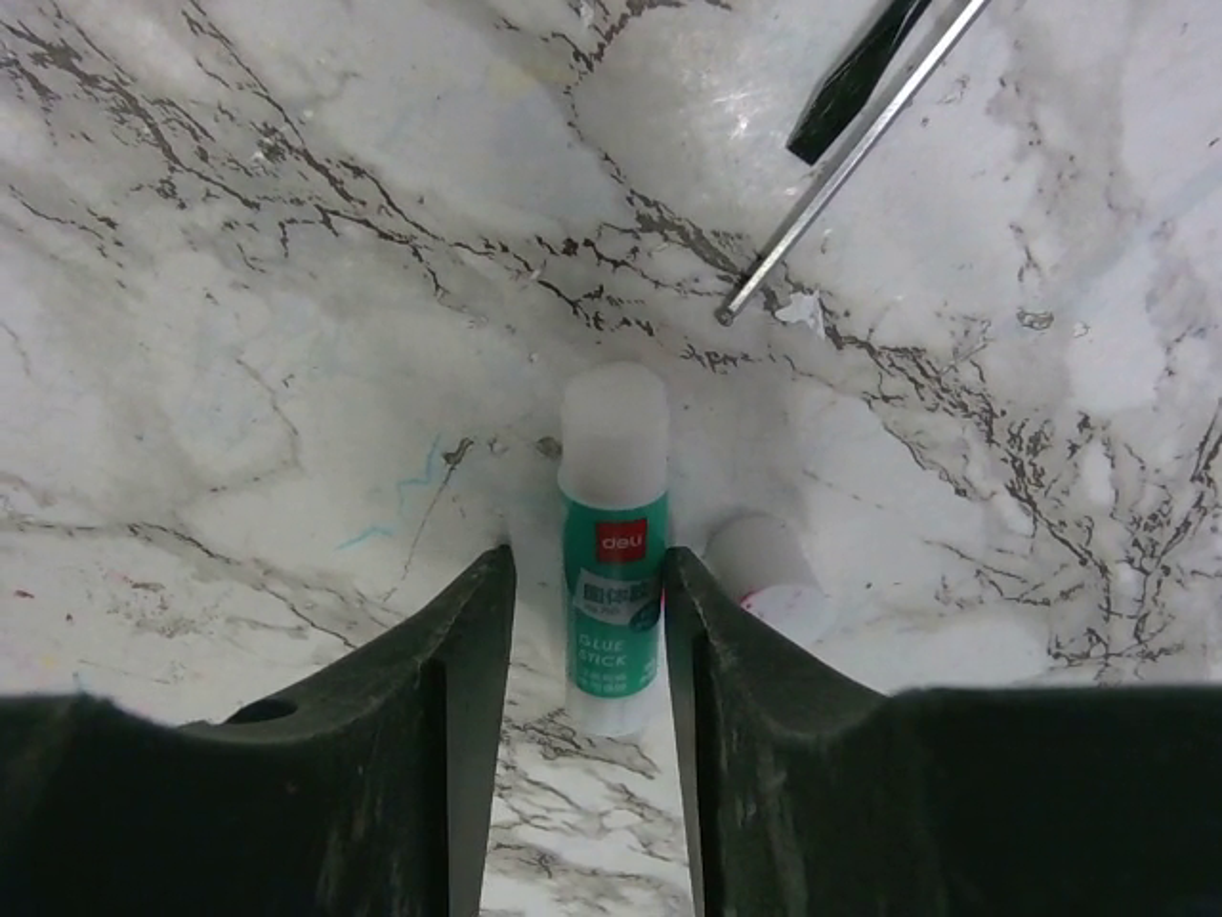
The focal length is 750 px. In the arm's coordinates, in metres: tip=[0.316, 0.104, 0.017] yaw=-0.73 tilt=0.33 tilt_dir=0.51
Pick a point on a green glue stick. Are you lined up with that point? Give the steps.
Green glue stick: at (613, 415)
Where the gripper would land: (587, 562)
Offset right in the picture ≈ 0.005 m
Offset up in the picture ≈ 0.034 m
Picture right, in the arm's axes = (cos(yaw), sin(yaw)) = (cos(-0.73), sin(-0.73)) = (0.745, -0.667)
Picture up, in the arm's axes = (-sin(yaw), cos(yaw)) = (0.667, 0.745)
Move = offset right * picture right + offset up * picture up = 0.005 * (0.745, -0.667) + 0.034 * (0.667, 0.745) = (0.026, 0.022) m
Target = tip + move = (0.316, 0.104) + (0.026, 0.022) = (0.342, 0.126) m
Distance to move = sqrt(0.026^2 + 0.022^2) = 0.034 m
Lined up (within 0.02 m)? 0.034 >= 0.02, so no
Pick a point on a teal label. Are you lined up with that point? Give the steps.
Teal label: at (613, 545)
Where the gripper would land: (587, 562)
Offset right in the picture ≈ 0.004 m
Offset up in the picture ≈ 0.013 m
Picture right, in the arm's axes = (cos(yaw), sin(yaw)) = (cos(-0.73), sin(-0.73)) = (0.745, -0.667)
Picture up, in the arm's axes = (-sin(yaw), cos(yaw)) = (0.667, 0.745)
Move = offset right * picture right + offset up * picture up = 0.004 * (0.745, -0.667) + 0.013 * (0.667, 0.745) = (0.012, 0.007) m
Target = tip + move = (0.316, 0.104) + (0.012, 0.007) = (0.328, 0.111) m
Distance to move = sqrt(0.012^2 + 0.007^2) = 0.014 m
Lined up (within 0.02 m)? 0.014 < 0.02, so yes
